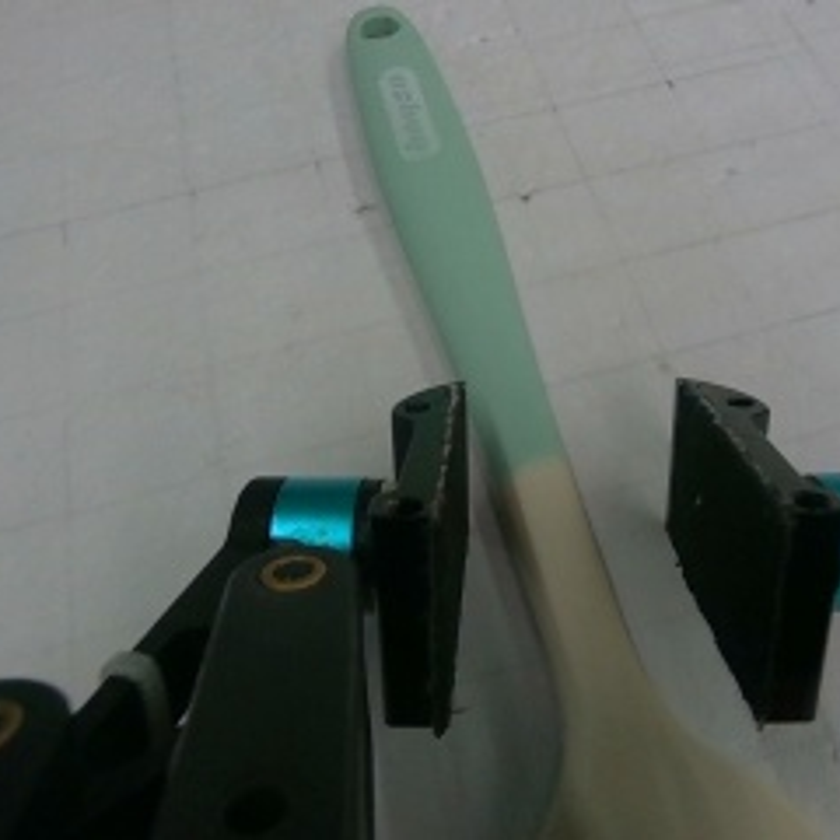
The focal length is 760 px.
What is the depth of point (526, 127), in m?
0.143
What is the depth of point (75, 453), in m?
0.116
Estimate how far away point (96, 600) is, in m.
0.105
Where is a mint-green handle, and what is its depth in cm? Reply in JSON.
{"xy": [425, 159], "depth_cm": 13.6}
